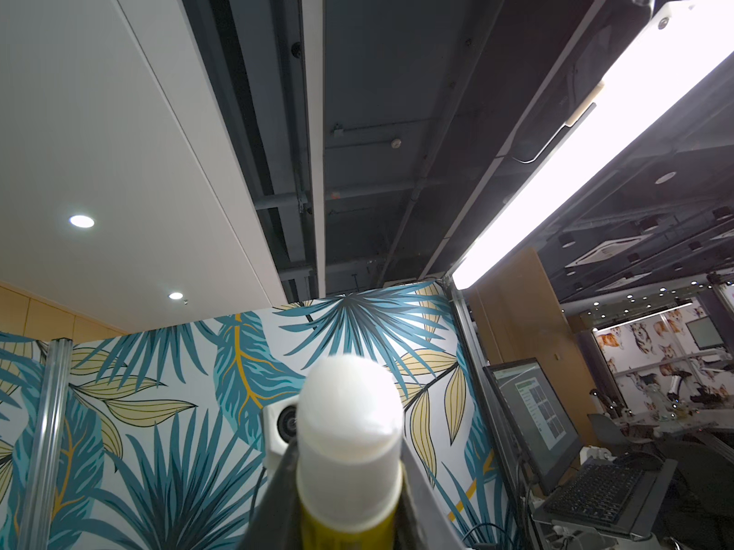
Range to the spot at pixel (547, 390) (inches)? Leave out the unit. 33.9
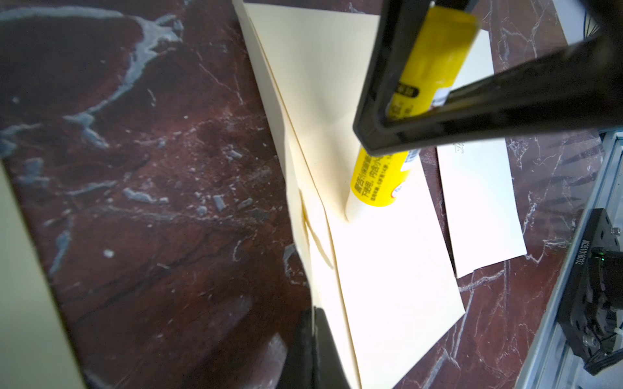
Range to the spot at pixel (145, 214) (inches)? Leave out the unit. 3.6
